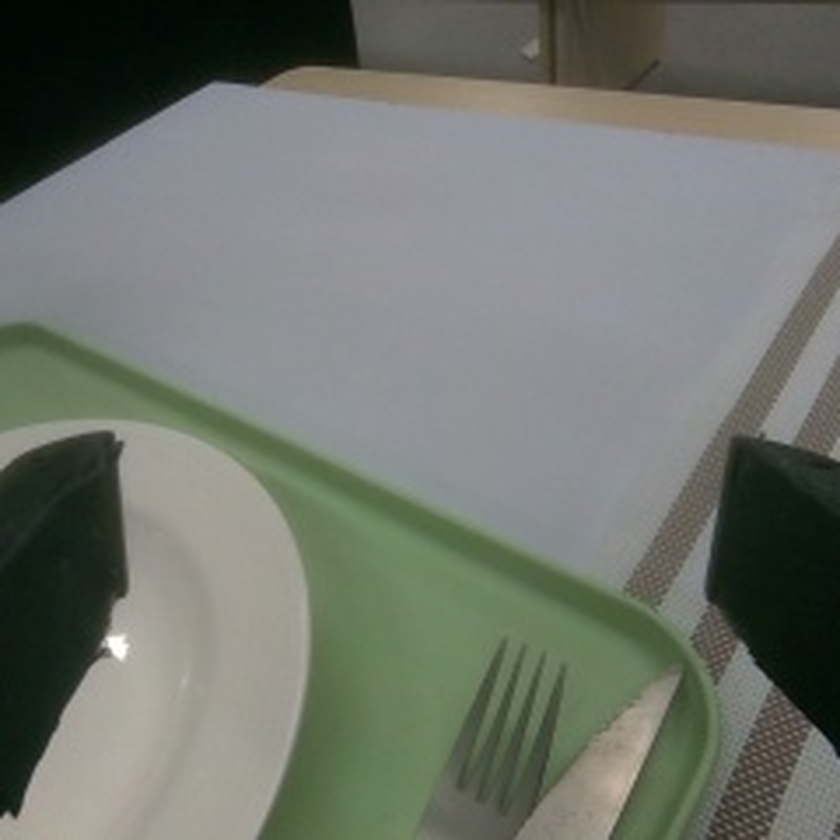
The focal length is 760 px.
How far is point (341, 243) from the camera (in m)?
0.416
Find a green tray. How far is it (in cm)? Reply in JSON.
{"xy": [425, 589], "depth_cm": 24.1}
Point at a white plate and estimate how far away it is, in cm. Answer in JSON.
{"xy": [169, 750], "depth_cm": 21.8}
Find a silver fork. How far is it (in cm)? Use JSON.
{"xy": [488, 792], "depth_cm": 19.4}
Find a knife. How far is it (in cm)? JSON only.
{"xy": [579, 806], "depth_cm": 18.6}
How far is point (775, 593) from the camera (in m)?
0.079
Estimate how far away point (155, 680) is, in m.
0.236
